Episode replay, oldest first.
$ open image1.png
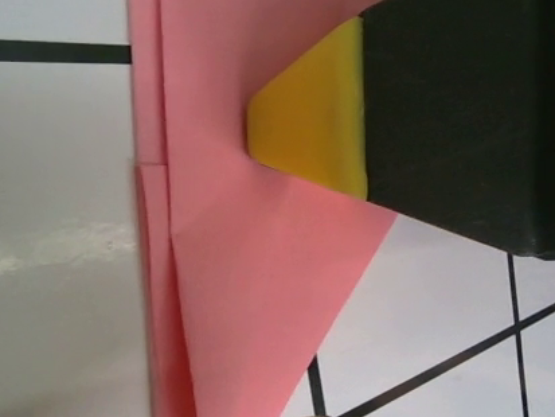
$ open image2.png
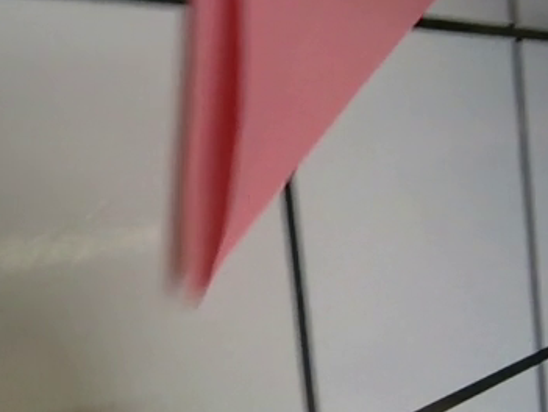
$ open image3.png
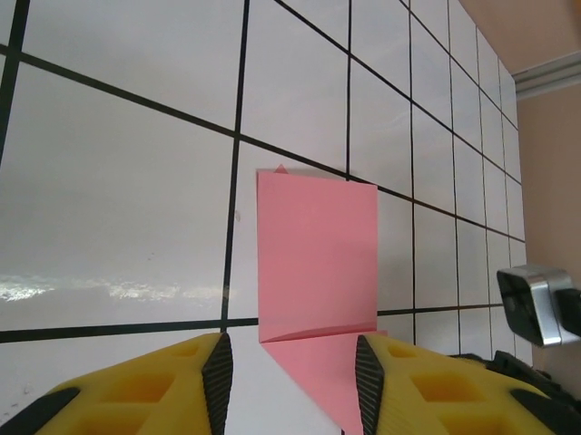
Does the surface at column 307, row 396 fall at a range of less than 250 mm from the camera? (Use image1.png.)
Yep
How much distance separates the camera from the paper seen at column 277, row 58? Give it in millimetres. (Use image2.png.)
134
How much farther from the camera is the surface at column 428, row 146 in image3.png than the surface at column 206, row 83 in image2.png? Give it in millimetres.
247
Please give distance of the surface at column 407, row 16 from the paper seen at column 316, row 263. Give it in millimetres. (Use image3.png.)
284
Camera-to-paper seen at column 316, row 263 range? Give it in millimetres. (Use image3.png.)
233
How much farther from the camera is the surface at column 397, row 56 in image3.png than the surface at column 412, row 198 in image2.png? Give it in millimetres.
174
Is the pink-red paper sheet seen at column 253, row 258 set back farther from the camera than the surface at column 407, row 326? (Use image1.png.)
Nope
